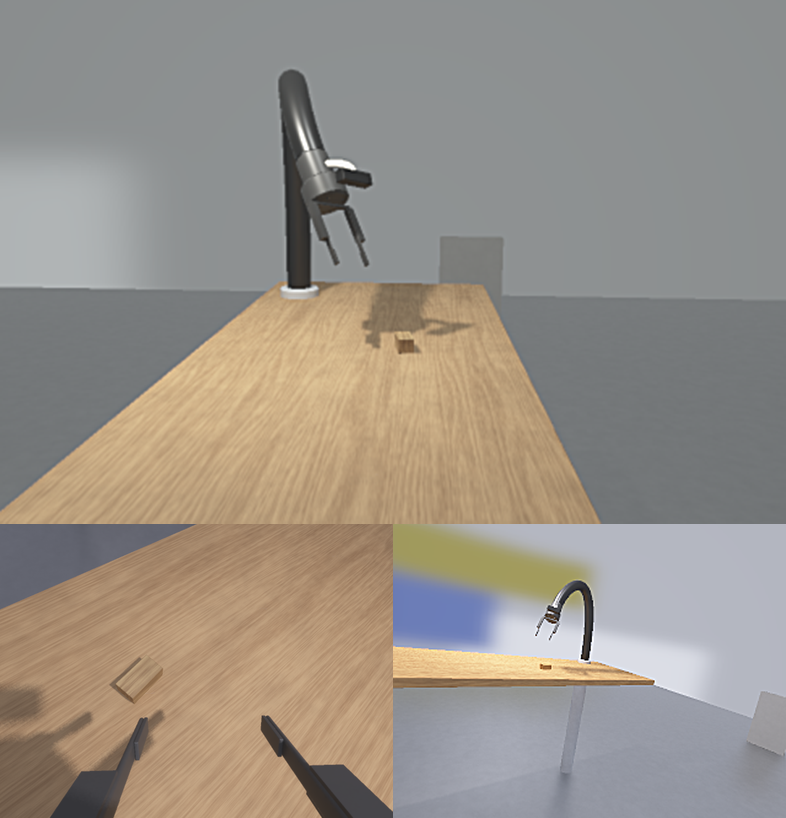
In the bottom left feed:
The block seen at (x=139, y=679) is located 0.147 m from the end effector's fingertips.
